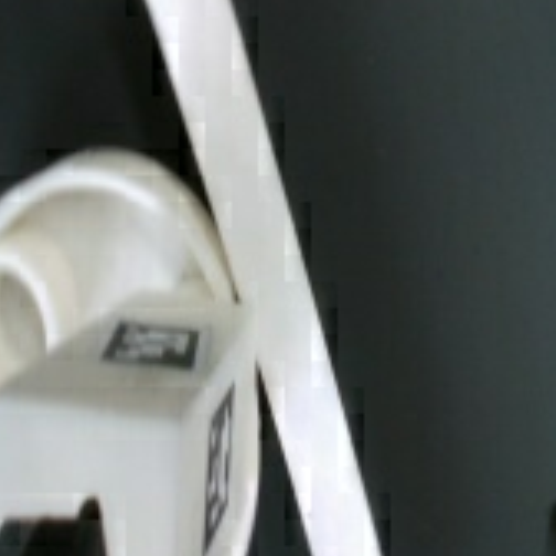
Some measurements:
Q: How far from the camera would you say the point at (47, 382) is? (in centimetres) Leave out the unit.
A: 10.5
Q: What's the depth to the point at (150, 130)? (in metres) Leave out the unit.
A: 0.180
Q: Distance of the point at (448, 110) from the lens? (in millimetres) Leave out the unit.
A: 187
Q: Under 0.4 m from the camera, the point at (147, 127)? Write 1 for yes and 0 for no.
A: 1
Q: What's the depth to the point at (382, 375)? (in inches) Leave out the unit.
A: 7.9
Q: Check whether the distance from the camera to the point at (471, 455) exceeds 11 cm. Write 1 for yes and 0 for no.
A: 1
